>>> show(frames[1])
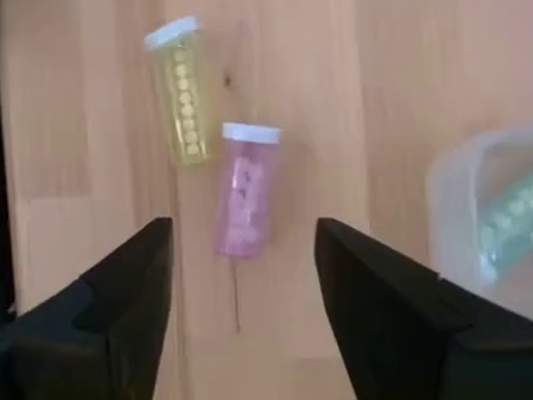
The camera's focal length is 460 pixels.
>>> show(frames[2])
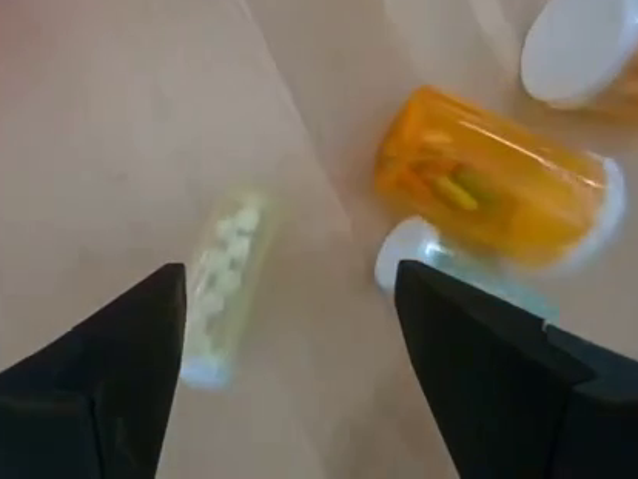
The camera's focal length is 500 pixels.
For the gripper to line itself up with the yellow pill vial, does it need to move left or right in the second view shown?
Left.
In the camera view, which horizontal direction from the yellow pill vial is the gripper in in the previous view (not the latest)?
Right.
